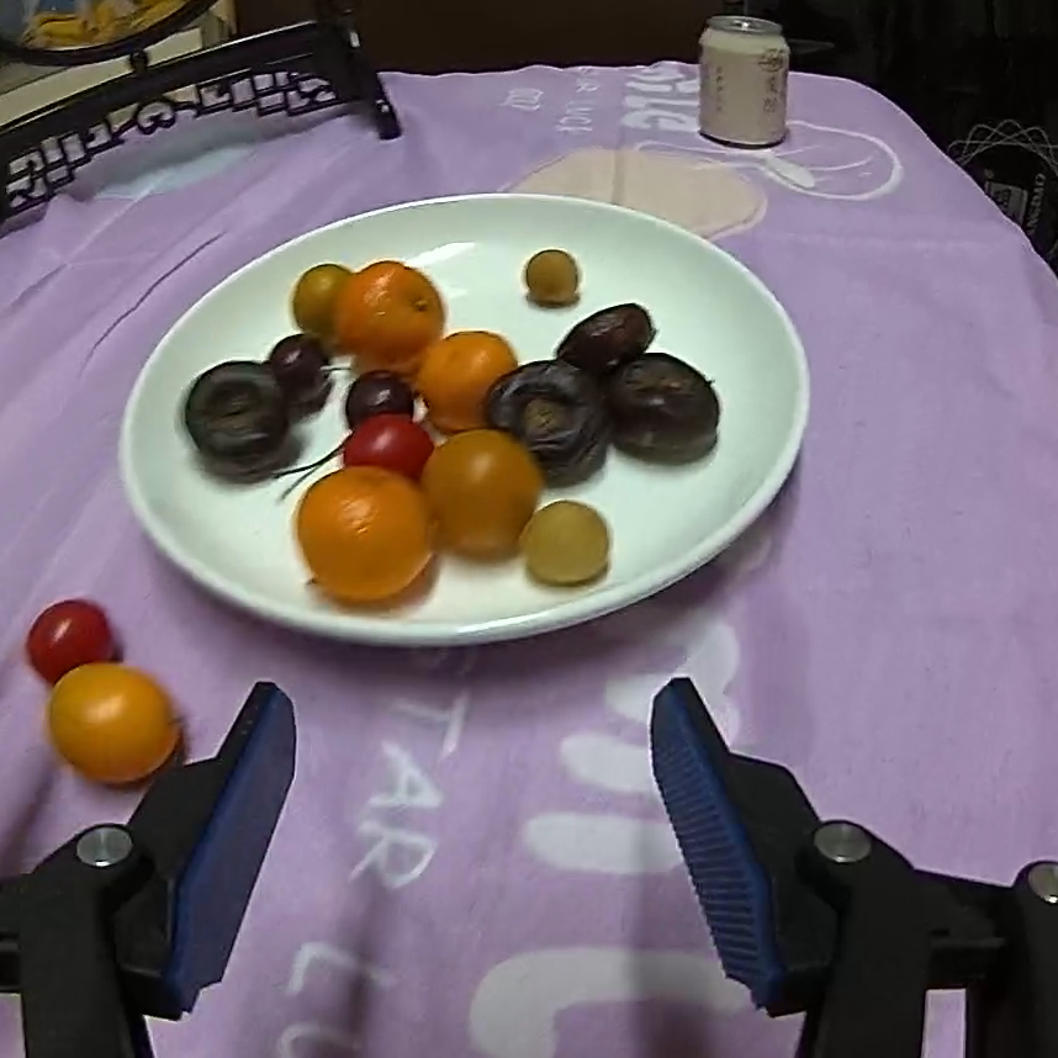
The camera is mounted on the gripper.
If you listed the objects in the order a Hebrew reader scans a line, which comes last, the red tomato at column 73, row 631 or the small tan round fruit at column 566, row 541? the red tomato
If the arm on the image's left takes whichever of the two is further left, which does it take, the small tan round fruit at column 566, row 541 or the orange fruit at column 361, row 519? the orange fruit
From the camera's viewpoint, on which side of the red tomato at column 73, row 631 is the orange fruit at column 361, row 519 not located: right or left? left
